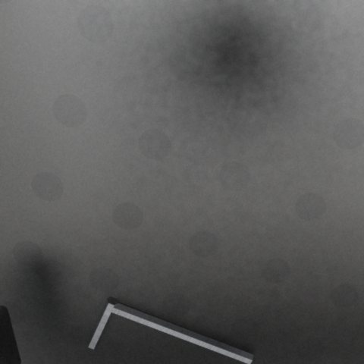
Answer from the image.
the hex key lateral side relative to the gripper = left
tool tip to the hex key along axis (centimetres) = 3.0
